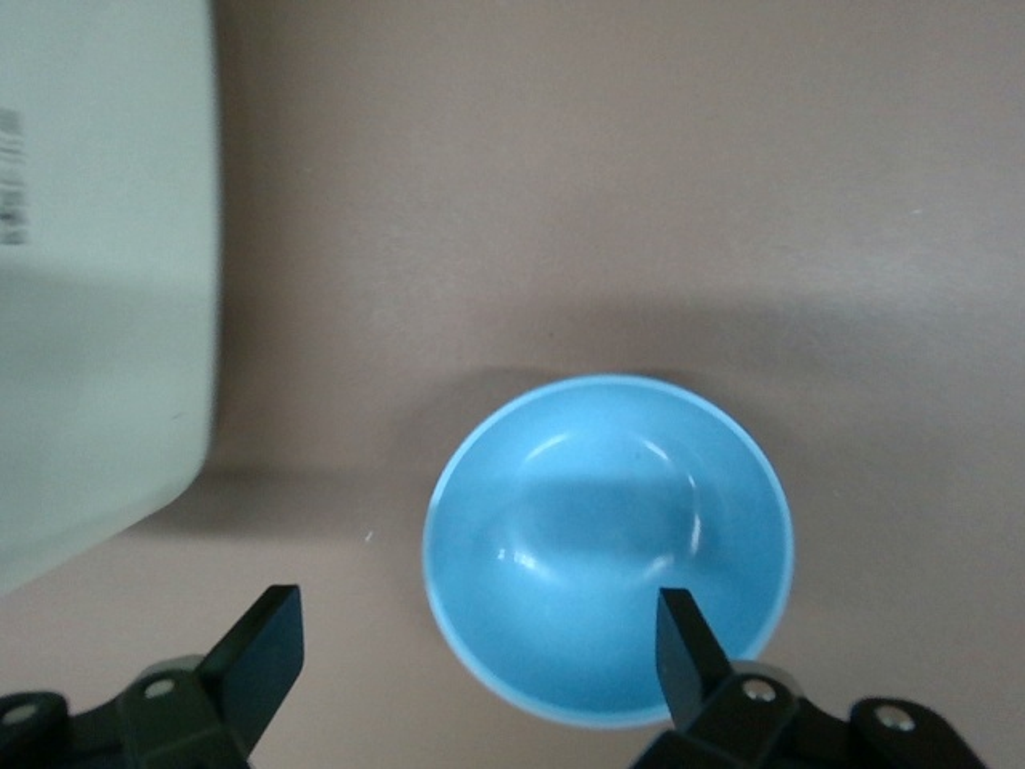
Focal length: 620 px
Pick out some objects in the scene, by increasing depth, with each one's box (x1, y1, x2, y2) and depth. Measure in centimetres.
white plastic container: [0, 0, 219, 594]; 17.6 cm
blue bowl: [423, 375, 793, 727]; 26.7 cm

